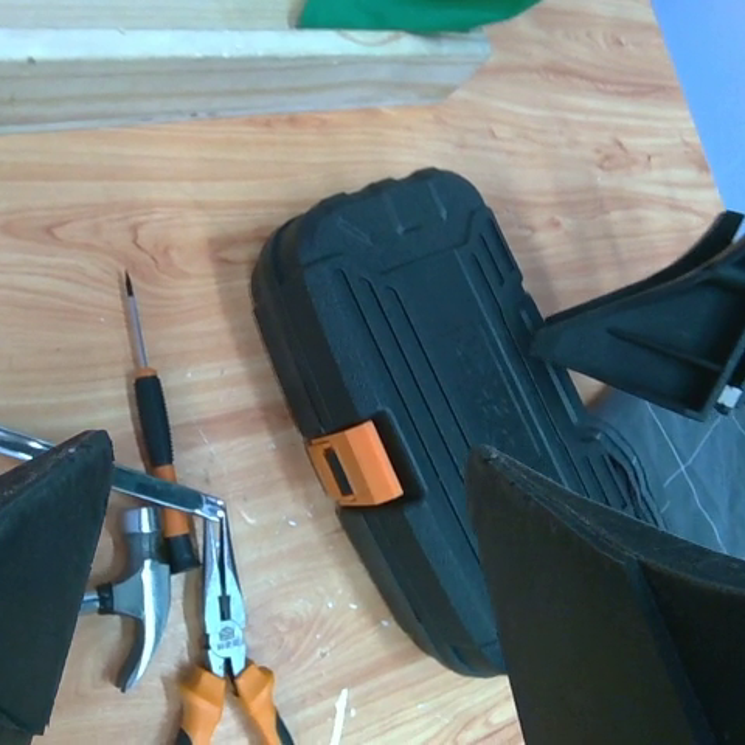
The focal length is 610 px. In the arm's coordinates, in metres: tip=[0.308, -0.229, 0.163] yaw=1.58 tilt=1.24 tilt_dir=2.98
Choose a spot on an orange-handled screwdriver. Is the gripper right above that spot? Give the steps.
Orange-handled screwdriver: pixel (149, 396)
Spot straight below the gripper: (154, 506)
Error right in the picture ≈ -0.006 m
Error up in the picture ≈ 0.050 m
Picture right, in the arm's axes = (cos(yaw), sin(yaw)) = (cos(1.58), sin(1.58)) = (-0.009, 1.000)
Picture up, in the arm's axes = (-sin(yaw), cos(yaw)) = (-1.000, -0.009)
Move = error right × picture right + error up × picture up = -0.006 × (-0.009, 1.000) + 0.050 × (-1.000, -0.009) = (-0.050, -0.006) m
Target = tip + move = (0.308, -0.229) + (-0.050, -0.006) = (0.258, -0.235) m
Distance to move = √((-0.050)² + (-0.006)²) = 0.050 m
Lined up (within 0.02 m)? 0.050 ≥ 0.02, so no
